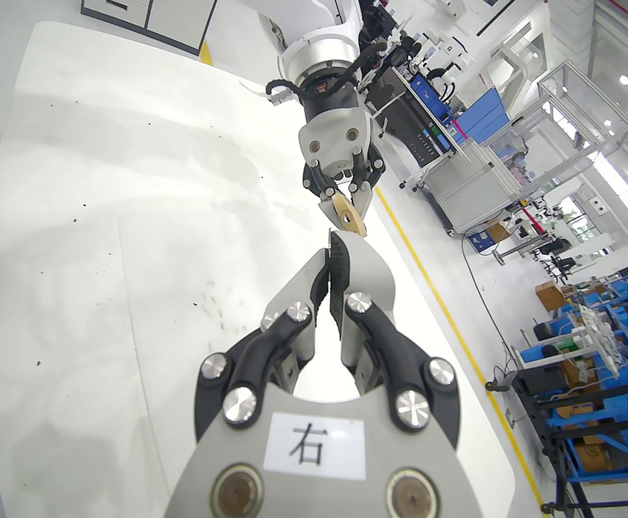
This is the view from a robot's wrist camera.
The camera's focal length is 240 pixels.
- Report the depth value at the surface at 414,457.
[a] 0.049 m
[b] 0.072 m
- a
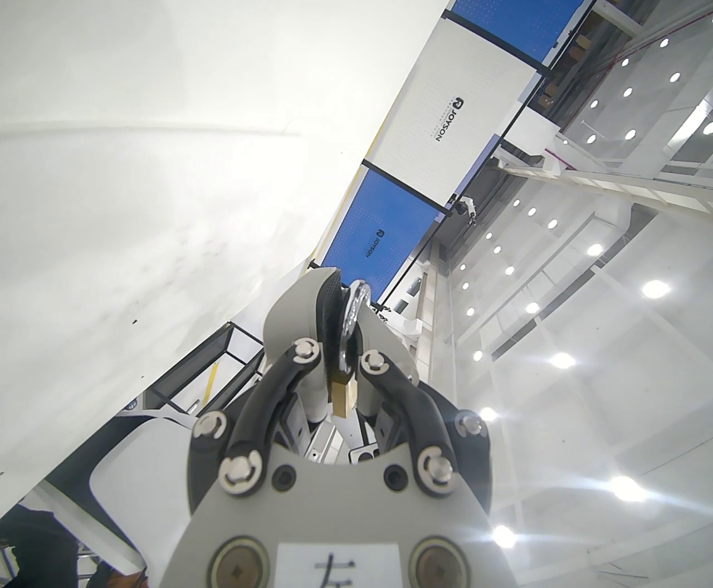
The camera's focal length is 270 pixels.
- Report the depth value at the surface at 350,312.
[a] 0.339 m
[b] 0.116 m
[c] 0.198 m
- b
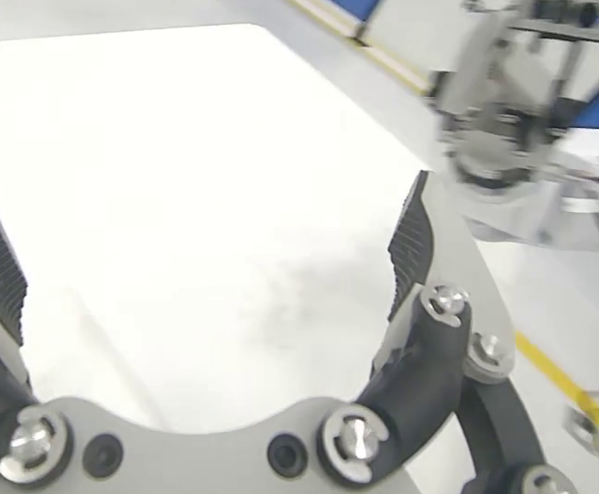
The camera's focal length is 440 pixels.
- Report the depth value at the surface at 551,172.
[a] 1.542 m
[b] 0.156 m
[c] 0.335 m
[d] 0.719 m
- c
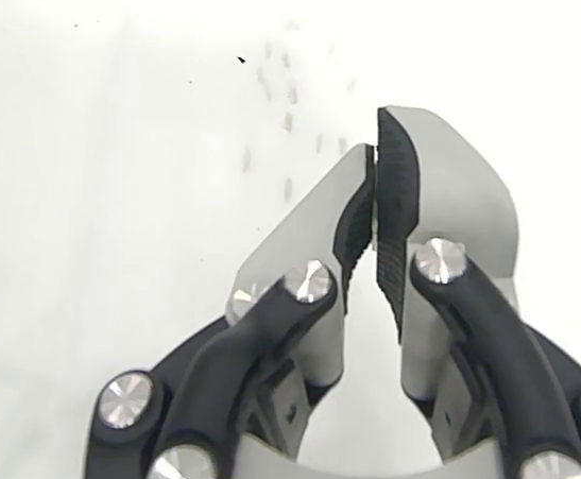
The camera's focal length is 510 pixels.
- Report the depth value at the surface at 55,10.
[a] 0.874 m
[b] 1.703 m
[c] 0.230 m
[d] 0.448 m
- c
